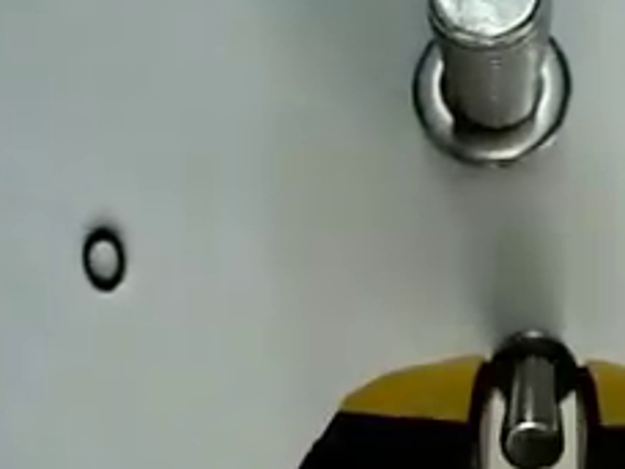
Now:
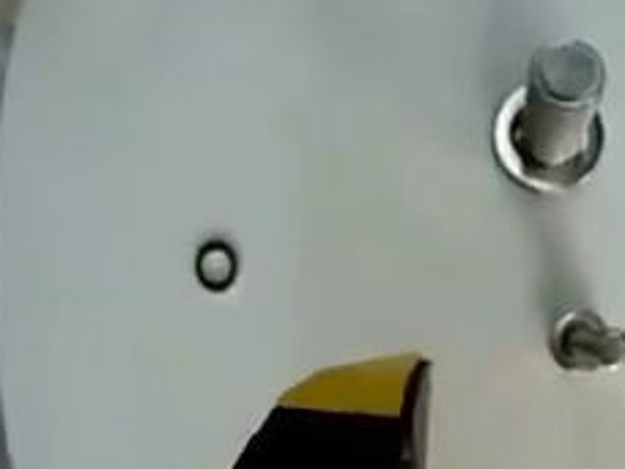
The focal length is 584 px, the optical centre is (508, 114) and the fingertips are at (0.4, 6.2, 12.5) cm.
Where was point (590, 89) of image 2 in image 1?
[516, 25]
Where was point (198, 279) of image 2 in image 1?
[87, 275]
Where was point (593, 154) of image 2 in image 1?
[555, 116]
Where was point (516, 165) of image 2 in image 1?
[448, 132]
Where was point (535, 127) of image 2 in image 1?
[463, 82]
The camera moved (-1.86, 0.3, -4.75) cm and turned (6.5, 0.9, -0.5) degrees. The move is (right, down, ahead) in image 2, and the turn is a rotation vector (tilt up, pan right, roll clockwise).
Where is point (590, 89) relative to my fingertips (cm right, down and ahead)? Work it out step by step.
Match in image 1: (516, 25)
Lens distortion: small
Corrected for the turn = (516, 25) rotated by (-6.5, -0.9, 0.5) degrees = (507, 92)
Parallax in x = 507 - 590 = -83 px
Pixels from centre = 507 - 508 = -1 px
Depth = (focal length * move right - pixels from centre * move ahead) / parallax = (584 * (-1.86) - (-1) * (-4.75)) / (-83) = (-1086.24 - 4.75) / (-83) = -1090.99 / (-83) = 13.1 cm
Right of the camera = (x - centre x) * depth / focal length = (590 - 508) * 13.1 / 584 = 1.8 cm
Down from the camera = (y - centre y) * depth / focal length = (89 - 114) * 13.1 / 584 = -0.6 cm
Offset = (right, down, depth) - fingertips = (1.8, -0.6, 13.1) - (0.4, 6.2, 12.5) = (1.4, -6.8, 0.6) cm
Would the fingertips close on that exact spot? no
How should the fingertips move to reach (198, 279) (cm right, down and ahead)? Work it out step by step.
Match in image 1: (87, 275)
Lens distortion: too large to triangulate
Estimated depth ≈ 18.2 cm
Right of the camera ≈ -11.1 cm
Down from the camera ≈ 5.9 cm
Offset = (right, down, depth) - fingertips = (-11.1, 5.9, 18.2) - (0.4, 6.2, 12.5) = (-11.5, -0.3, 5.7) cm
Would the fingertips close on that exact spot? no
